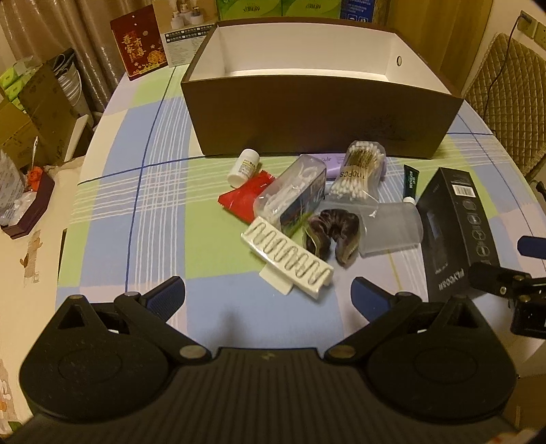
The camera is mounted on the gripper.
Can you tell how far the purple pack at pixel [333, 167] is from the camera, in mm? 300 mm.
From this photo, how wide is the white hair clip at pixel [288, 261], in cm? 3.0 cm.
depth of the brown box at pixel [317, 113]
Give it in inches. 10.6 in.
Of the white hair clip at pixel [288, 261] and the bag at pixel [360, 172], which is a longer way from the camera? The bag.
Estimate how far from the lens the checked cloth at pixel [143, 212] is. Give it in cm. 29.5 cm.
